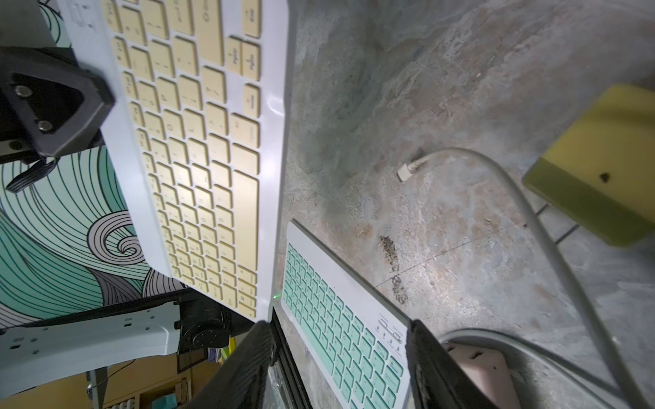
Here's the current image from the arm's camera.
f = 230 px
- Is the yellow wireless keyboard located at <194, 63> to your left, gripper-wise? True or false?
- True
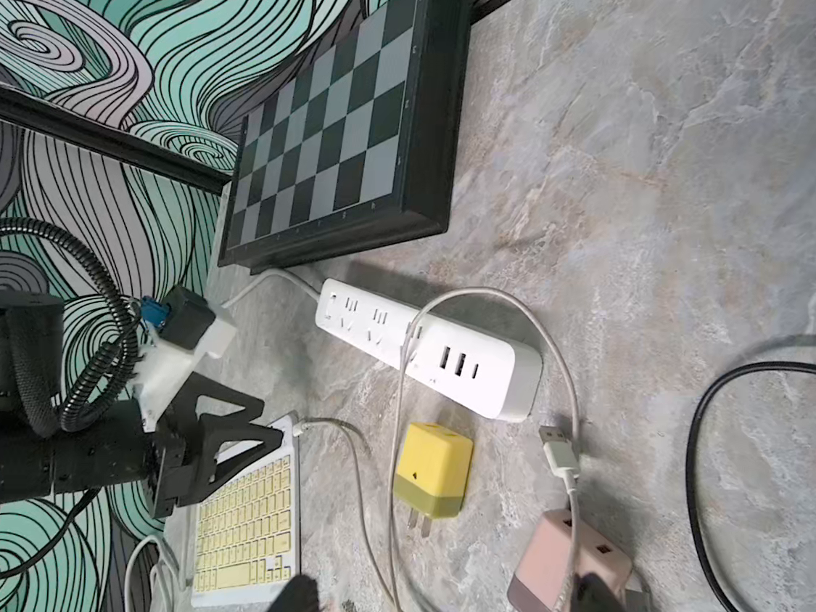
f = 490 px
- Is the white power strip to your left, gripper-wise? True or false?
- False
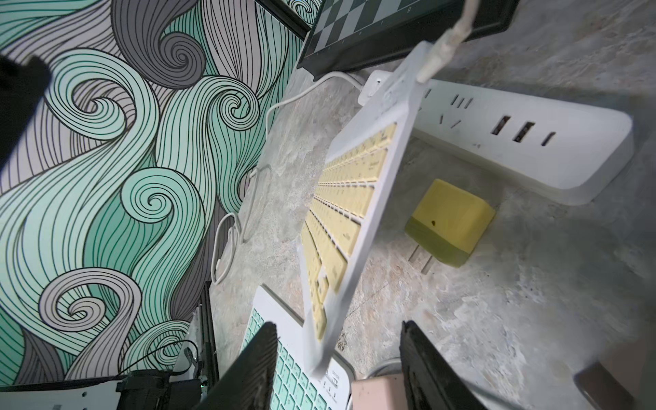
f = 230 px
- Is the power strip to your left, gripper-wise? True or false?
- False
